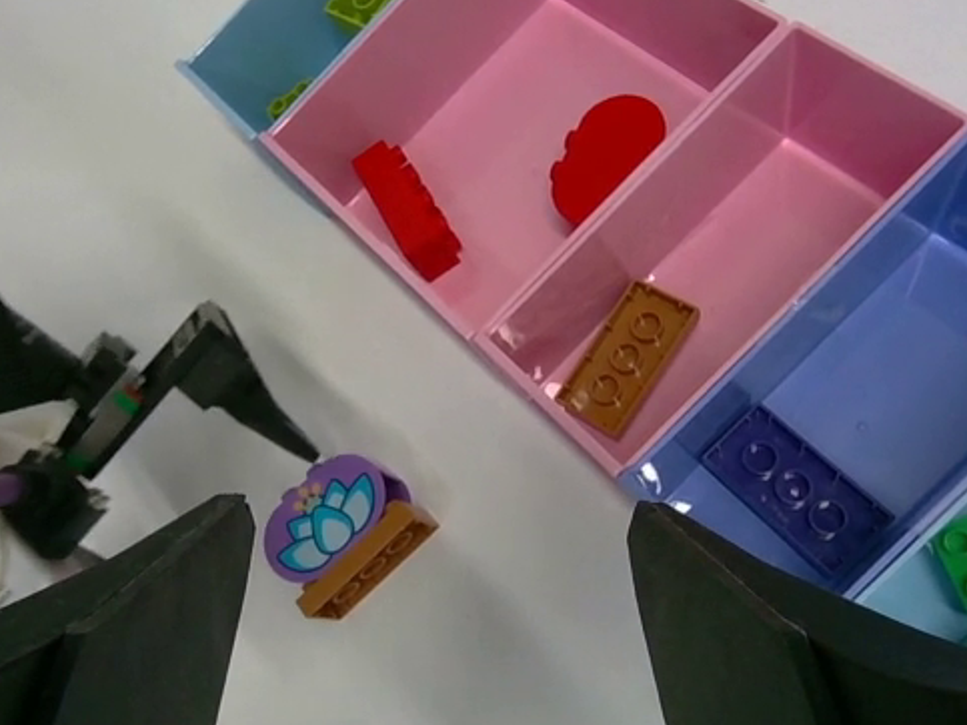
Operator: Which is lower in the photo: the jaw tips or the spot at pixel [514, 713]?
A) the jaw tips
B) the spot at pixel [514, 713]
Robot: B) the spot at pixel [514, 713]
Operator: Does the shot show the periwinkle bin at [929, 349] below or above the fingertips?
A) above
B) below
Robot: A) above
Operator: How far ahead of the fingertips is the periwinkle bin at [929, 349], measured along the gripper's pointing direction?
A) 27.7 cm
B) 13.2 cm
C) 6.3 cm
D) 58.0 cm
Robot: B) 13.2 cm
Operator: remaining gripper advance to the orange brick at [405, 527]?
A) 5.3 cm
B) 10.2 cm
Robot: B) 10.2 cm
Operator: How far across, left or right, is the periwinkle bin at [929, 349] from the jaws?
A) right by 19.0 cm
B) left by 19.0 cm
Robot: A) right by 19.0 cm
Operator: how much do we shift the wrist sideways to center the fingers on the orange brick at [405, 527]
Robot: left by 1.5 cm
